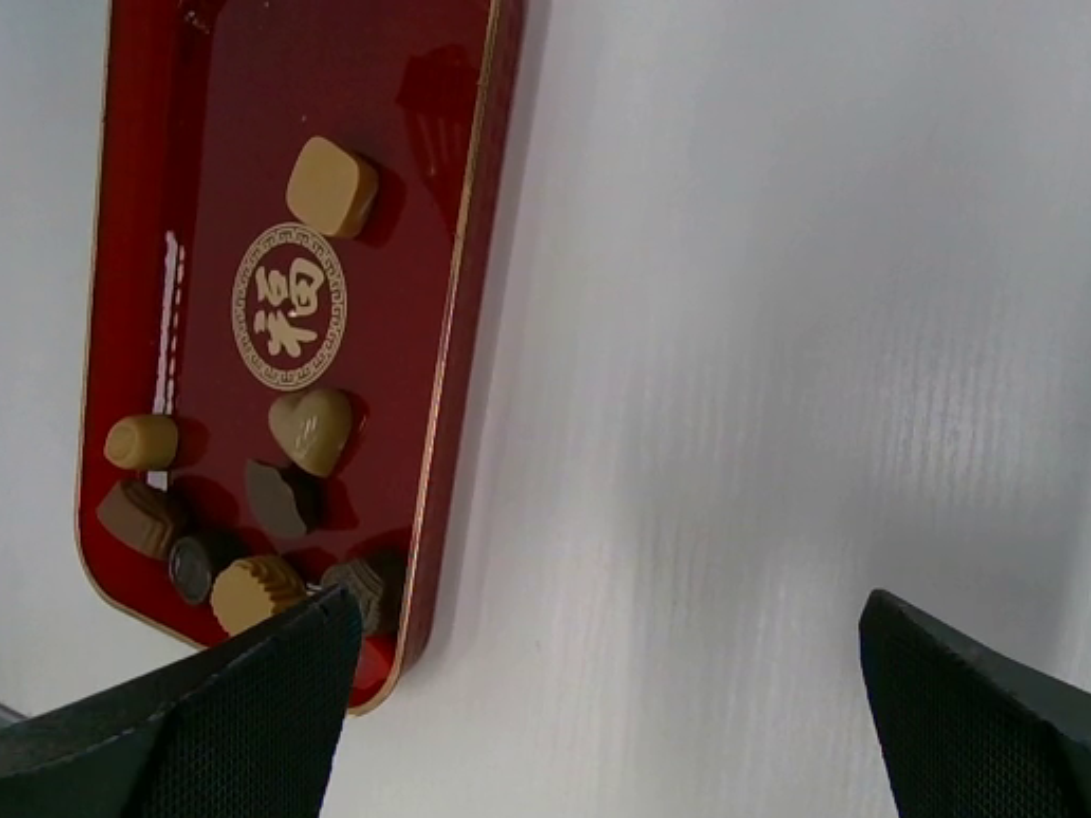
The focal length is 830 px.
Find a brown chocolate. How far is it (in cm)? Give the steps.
Pixel: (138, 512)
Edge pixels: (125, 542), (158, 490)
Span in the image = sqrt((158 - 125)**2 + (542 - 490)**2) = 62 px
True span ~ 2.2 cm
Depth = focal length * true span / span in the image = 830 * 2.2 / 62 = 29.5 cm
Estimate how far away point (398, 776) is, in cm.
27.3
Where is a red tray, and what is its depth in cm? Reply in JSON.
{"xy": [223, 85], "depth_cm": 28.4}
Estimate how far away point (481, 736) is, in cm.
25.5
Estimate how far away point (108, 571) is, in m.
0.31
